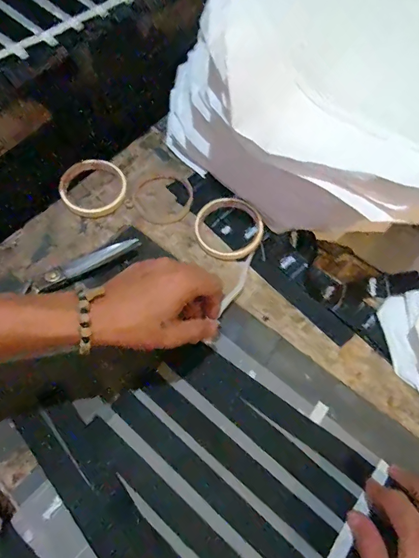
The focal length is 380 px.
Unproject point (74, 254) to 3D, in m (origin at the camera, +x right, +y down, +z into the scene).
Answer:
(-0.176, -0.033, 0.493)

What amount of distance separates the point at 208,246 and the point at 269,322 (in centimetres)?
12.7

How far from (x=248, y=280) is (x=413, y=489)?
10.36 inches

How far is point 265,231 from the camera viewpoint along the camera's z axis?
50.5 cm

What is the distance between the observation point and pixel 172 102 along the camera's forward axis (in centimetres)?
57.1

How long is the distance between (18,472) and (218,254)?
324mm

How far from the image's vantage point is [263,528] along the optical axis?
0.359m

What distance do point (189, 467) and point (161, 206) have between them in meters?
0.328

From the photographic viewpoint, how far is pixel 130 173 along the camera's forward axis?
0.556 m

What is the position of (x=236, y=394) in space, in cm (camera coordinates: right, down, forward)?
(2.8, 12.5, 41.4)

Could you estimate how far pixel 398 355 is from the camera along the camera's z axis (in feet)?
1.441

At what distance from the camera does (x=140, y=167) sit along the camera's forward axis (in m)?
0.559

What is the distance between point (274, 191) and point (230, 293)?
0.311m

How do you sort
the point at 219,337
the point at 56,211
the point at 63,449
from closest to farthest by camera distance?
the point at 63,449 → the point at 219,337 → the point at 56,211

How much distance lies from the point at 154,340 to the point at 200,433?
0.435 ft

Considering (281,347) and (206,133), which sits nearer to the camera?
(281,347)

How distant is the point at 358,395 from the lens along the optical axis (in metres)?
0.422

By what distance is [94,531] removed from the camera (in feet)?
1.107

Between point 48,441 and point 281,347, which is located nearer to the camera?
point 48,441

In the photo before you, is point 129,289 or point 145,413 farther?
point 145,413

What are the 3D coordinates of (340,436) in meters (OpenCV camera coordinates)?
(0.134, 0.161, 0.398)

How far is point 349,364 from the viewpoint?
0.437 metres

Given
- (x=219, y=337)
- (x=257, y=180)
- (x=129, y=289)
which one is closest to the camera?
(x=129, y=289)
